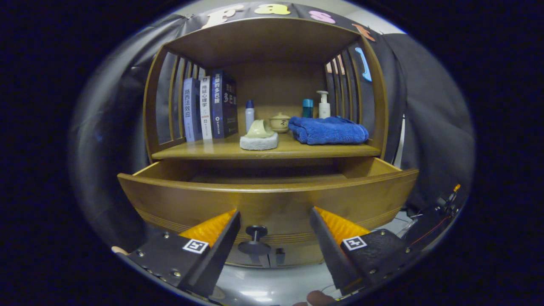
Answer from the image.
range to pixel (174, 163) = 306 mm.
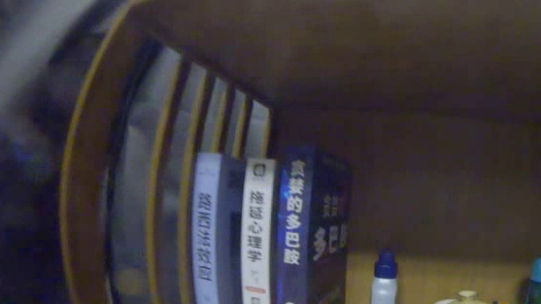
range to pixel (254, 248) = 342 mm.
